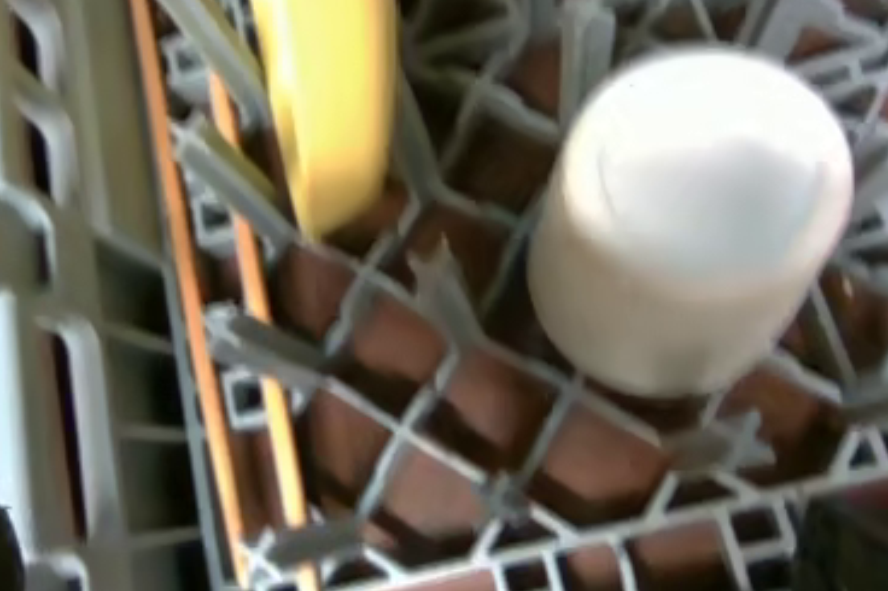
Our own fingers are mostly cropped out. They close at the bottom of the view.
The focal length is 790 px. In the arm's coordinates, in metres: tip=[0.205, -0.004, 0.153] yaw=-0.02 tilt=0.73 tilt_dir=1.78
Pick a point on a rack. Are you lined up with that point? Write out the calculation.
Rack: at (22, 336)
Going straight down, the gripper lands at: (495, 531)
Offset right in the image ≈ -0.116 m
Offset up in the image ≈ 0.050 m
Image right, in the arm's axes = (cos(yaw), sin(yaw)) = (cos(-0.02), sin(-0.02)) = (1.000, -0.020)
Image up, in the arm's axes = (-sin(yaw), cos(yaw)) = (0.020, 1.000)
Move = offset right × image right + offset up × image up = -0.116 × (1.000, -0.020) + 0.050 × (0.020, 1.000) = (-0.115, 0.052) m
Goal = tip + move = (0.205, -0.004) + (-0.115, 0.052) = (0.090, 0.048) m
Distance to move = √((-0.115)² + 0.052²) = 0.126 m
Lined up (within 0.02 m)? 0.126 ≥ 0.02, so no
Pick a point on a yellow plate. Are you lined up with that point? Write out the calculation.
Yellow plate: at (314, 20)
Going straight down, the gripper lands at: (495, 531)
Offset right in the image ≈ -0.017 m
Offset up in the image ≈ 0.088 m
Image right, in the arm's axes = (cos(yaw), sin(yaw)) = (cos(-0.02), sin(-0.02)) = (1.000, -0.020)
Image up, in the arm's axes = (-sin(yaw), cos(yaw)) = (0.020, 1.000)
Move = offset right × image right + offset up × image up = -0.017 × (1.000, -0.020) + 0.088 × (0.020, 1.000) = (-0.015, 0.088) m
Goal = tip + move = (0.205, -0.004) + (-0.015, 0.088) = (0.190, 0.084) m
Distance to move = √((-0.015)² + 0.088²) = 0.089 m
Lined up (within 0.02 m)? 0.089 ≥ 0.02, so no
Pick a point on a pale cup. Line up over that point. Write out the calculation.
Pale cup: at (686, 215)
Going straight down, the gripper lands at: (495, 531)
Offset right in the image ≈ 0.048 m
Offset up in the image ≈ 0.064 m
Image right, in the arm's axes = (cos(yaw), sin(yaw)) = (cos(-0.02), sin(-0.02)) = (1.000, -0.020)
Image up, in the arm's axes = (-sin(yaw), cos(yaw)) = (0.020, 1.000)
Move = offset right × image right + offset up × image up = 0.048 × (1.000, -0.020) + 0.064 × (0.020, 1.000) = (0.049, 0.063) m
Goal = tip + move = (0.205, -0.004) + (0.049, 0.063) = (0.254, 0.059) m
Distance to move = √(0.049² + 0.063²) = 0.080 m
Already lined up (within 0.02 m)? 0.080 ≥ 0.02, so no
